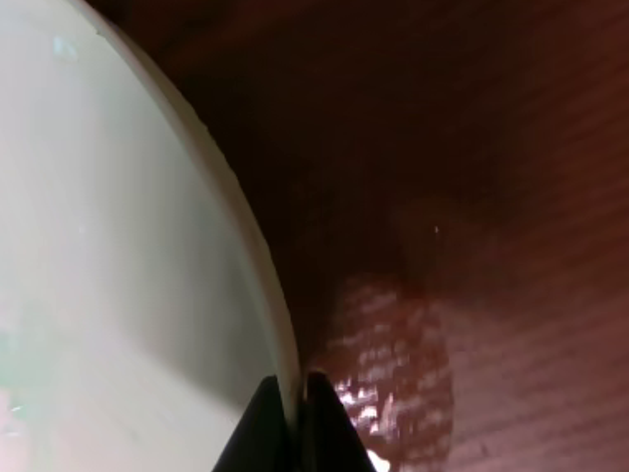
Question: Please tell me the depth of the surface at 129,12 as seen from the camera. Use centimetres. A rough figure will do. Reply in plain English.
Answer: The scene depth at the surface at 129,12 is 13 centimetres.

Question: Please tell me the depth of the surface at 431,332 as seen from the camera. Use centimetres. A rough figure will do. Reply in plain English.
Answer: From the lens, the surface at 431,332 is about 13 centimetres away.

Question: Can you estimate how far the surface at 233,0 is from the surface at 431,332? Use centimetres. A rough figure will do. Reply in plain English.
Answer: From the surface at 431,332 to the surface at 233,0 it is 10 centimetres.

